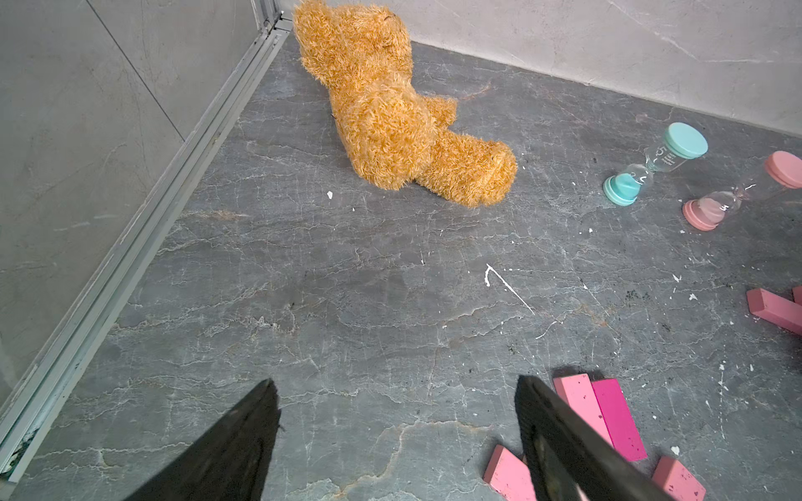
Q: I'm trying to aim at the dusty-pink rectangular block seen at x=508, y=477 — tell me the sideways and up/down shift.
A: right: 0.088 metres; down: 0.175 metres
Q: how much to nudge the hand left or right for the light pink block seen at x=572, y=387
A: right: 0.160 metres
Q: Along the gripper's forward direction, how far do the fingertips have left to the light pink block seen at x=572, y=387?
A: 0.111 metres
Q: What's the approach distance from the fingertips to the dusty-pink rectangular block seen at x=508, y=477?
A: 0.059 metres
